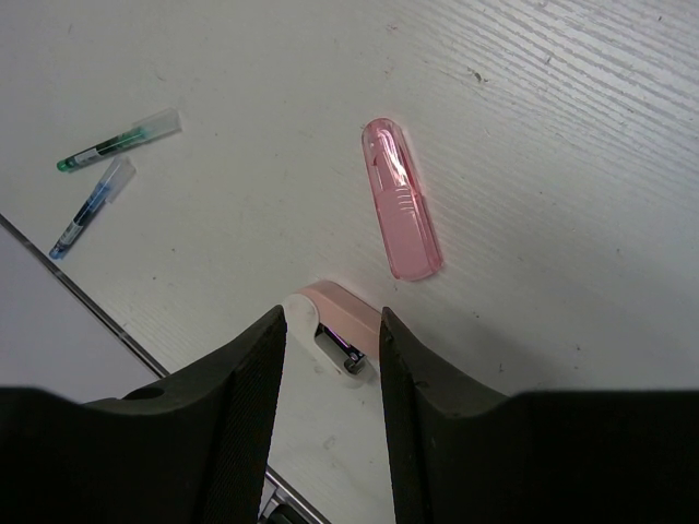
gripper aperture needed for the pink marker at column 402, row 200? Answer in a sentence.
The pink marker at column 402, row 200 is roughly 2.5 cm across.

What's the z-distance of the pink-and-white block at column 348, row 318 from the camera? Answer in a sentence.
The distance between the lens and the pink-and-white block at column 348, row 318 is 23.4 cm.

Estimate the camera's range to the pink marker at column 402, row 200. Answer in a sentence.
Along the camera's viewing axis, the pink marker at column 402, row 200 is 21.9 cm out.

